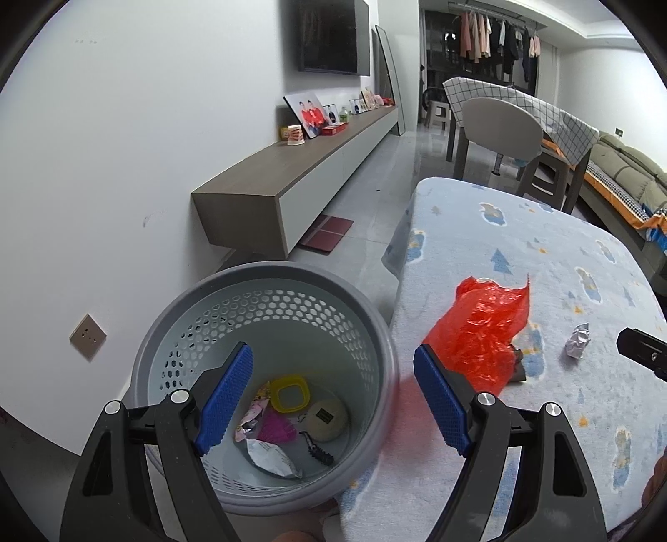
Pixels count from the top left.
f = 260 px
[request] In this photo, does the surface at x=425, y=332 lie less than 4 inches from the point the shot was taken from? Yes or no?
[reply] no
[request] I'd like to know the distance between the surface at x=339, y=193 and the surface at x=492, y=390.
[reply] roughly 56.2 inches
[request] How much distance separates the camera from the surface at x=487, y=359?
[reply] Roughly 5.2 inches.
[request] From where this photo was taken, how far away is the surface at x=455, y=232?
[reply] Close to 14.4 inches.
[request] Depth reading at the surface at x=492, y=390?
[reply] The depth is 4.9 inches.
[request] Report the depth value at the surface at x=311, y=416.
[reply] It's 14.5 inches away.
